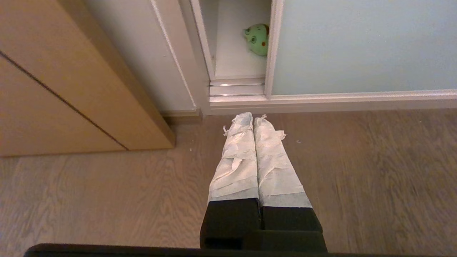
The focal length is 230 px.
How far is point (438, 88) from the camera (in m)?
0.746
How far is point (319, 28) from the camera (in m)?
0.536
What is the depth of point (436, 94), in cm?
74.6
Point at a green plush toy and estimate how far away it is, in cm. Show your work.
Location: (257, 38)
Edge pixels: (254, 54), (256, 23)
Span in the image = √((256 - 254)² + (54 - 23)²) = 31 px
Real span ≈ 10.4 cm
Distance = focal length × real span / span in the image = 230 × 10.4 / 31 = 77.2 cm
